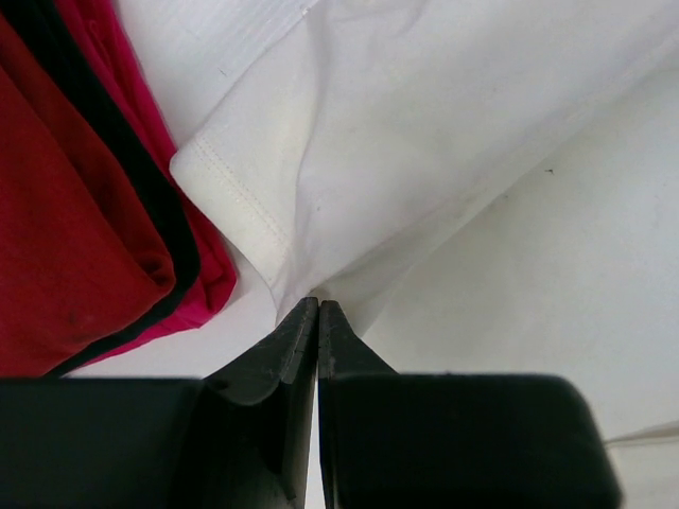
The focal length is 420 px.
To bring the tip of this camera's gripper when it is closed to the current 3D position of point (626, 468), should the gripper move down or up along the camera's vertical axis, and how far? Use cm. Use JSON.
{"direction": "down", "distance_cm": 7.7}

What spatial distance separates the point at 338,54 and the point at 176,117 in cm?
8.5

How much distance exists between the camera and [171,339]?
0.790ft

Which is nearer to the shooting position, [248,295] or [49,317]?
[49,317]

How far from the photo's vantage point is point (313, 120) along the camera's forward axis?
16.7cm

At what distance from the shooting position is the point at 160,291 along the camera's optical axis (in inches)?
5.76

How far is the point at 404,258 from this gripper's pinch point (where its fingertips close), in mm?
43

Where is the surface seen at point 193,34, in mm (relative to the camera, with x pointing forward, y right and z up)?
(182, -63, 101)

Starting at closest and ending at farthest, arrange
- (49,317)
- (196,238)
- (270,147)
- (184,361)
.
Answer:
(49,317) → (270,147) → (196,238) → (184,361)

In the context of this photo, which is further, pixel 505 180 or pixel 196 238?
pixel 196 238

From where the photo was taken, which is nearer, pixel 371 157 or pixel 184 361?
pixel 371 157

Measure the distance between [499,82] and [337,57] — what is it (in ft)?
0.198

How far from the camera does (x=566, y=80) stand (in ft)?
0.468

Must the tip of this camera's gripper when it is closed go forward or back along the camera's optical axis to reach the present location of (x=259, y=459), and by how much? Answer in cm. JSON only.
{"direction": "back", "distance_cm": 9.8}

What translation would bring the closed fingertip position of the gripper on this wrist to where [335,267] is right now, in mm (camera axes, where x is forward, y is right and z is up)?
(6, 6, 15)

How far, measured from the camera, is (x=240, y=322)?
22.4 centimetres

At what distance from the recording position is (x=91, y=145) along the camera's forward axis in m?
0.154

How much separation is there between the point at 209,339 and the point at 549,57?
0.677 ft

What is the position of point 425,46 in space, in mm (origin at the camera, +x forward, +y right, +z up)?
(149, 33, 78)

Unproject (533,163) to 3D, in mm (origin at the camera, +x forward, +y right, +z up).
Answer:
(158, 76, 38)

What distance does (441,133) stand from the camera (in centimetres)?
15.6

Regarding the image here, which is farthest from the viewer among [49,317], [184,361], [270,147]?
[184,361]

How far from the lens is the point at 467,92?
152mm

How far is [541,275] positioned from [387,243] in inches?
2.69

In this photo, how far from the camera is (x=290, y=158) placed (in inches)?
6.91

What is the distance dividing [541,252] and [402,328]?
0.229 feet
